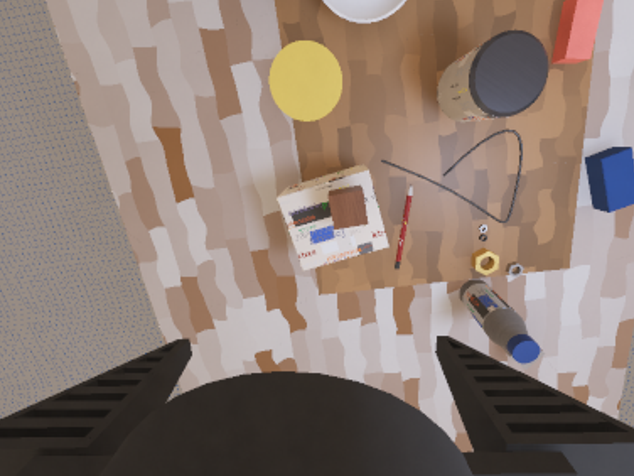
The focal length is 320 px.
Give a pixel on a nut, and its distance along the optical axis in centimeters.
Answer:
(488, 265), 44.9 centimeters

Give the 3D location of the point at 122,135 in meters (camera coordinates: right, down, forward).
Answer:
(-0.255, -0.135, 0.438)

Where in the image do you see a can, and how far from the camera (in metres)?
(494, 78), 0.287 metres

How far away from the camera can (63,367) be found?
1.67 metres

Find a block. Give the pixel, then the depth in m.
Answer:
(348, 206), 0.325 m

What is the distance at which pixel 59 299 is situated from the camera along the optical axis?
1.55 metres

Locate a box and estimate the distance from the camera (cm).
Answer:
[317,220], 36.9 cm

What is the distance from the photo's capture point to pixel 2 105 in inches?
51.33

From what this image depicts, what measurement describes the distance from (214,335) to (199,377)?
9.1 cm

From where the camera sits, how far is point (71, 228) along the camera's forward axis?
1441 millimetres

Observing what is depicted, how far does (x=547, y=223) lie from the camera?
1.417 ft

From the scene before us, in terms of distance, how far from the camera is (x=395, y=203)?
43.8 centimetres

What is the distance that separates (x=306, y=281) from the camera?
0.48 m

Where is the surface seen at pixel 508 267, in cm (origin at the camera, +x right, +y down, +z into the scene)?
(28.3, 4.4, 45.0)

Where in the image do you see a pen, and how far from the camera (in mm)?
(403, 228), 441 mm

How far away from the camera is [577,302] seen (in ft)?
1.53

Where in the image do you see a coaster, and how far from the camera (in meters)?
(306, 80), 0.396 meters

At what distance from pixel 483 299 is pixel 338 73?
348mm
